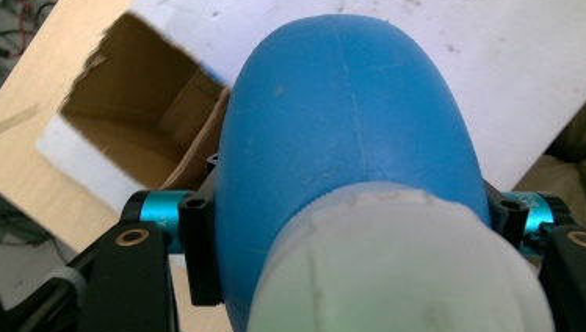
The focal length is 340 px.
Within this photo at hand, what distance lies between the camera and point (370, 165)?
0.267 feet

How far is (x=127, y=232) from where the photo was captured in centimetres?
8.5

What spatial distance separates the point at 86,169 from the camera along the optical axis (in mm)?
461

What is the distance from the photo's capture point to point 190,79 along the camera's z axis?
42.3cm

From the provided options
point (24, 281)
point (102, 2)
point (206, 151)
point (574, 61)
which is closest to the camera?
point (206, 151)

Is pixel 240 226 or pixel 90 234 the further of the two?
pixel 90 234

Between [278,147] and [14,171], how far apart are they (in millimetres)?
551

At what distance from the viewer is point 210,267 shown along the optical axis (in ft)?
0.32

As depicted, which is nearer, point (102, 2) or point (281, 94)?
point (281, 94)

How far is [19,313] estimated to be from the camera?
0.07 metres

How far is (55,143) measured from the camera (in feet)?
1.52

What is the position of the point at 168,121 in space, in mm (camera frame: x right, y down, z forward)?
(-155, -56, 431)

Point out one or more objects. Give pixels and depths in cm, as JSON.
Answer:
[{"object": "bottle", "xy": [351, 126], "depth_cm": 8.5}]

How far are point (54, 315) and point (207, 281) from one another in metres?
0.04

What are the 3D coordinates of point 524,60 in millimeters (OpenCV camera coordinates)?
(270, -124, 383)

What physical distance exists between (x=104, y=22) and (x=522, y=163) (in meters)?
0.56

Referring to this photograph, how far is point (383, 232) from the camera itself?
0.208 feet

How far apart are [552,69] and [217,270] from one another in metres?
0.45
